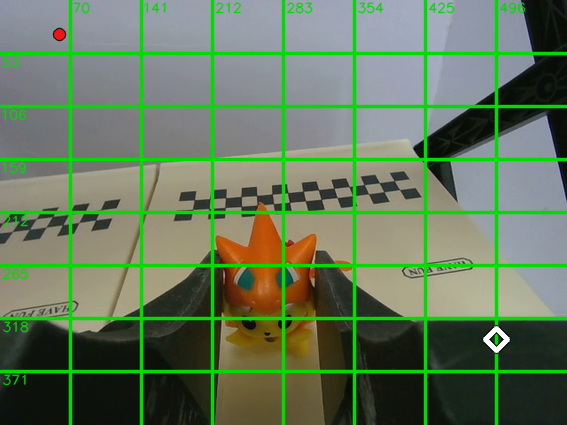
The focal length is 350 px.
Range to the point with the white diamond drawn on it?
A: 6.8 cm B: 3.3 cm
B: 3.3 cm
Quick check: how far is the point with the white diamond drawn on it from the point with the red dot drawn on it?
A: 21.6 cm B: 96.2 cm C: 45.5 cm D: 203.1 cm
C: 45.5 cm
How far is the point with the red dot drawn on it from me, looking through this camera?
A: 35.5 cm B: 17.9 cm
A: 35.5 cm
